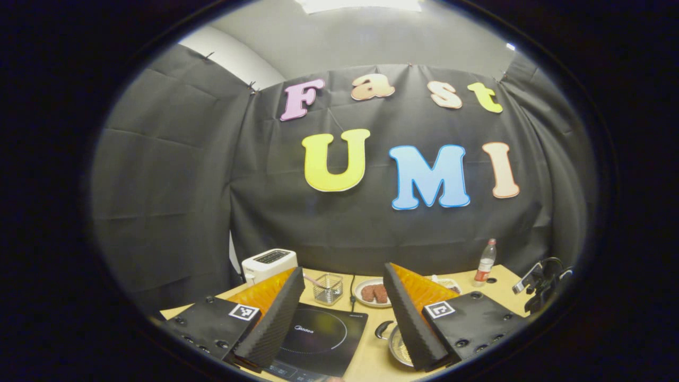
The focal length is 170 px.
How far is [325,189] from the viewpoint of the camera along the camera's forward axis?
80.5 centimetres

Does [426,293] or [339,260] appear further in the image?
[339,260]

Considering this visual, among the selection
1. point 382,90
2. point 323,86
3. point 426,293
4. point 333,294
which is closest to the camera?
point 426,293

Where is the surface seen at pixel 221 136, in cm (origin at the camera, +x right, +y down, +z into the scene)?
(-77.1, -42.8, 84.4)

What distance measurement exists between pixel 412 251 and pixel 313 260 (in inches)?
18.96

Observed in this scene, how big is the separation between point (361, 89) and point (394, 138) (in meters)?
0.420

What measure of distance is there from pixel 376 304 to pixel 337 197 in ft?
1.788

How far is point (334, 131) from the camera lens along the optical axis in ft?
2.731

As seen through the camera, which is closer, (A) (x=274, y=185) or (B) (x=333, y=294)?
(B) (x=333, y=294)

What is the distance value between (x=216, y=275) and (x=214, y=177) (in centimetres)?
64.8

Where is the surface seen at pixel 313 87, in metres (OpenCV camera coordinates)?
(-0.176, -0.804, 0.915)

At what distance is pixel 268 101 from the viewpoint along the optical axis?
1.002 m

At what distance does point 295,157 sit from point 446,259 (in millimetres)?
952

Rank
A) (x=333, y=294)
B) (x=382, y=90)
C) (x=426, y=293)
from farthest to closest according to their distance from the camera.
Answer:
(x=382, y=90) → (x=333, y=294) → (x=426, y=293)

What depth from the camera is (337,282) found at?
515 millimetres

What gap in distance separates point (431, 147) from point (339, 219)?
590mm

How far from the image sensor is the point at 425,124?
2.334 ft

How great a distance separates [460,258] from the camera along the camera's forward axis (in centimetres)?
59.2

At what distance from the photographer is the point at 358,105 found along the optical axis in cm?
81.2

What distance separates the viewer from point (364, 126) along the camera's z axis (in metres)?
0.793

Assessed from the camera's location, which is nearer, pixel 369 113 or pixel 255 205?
pixel 369 113

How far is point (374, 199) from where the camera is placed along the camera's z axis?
74.7 centimetres

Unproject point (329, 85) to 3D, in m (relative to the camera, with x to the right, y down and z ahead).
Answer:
(-0.071, -0.800, 0.885)
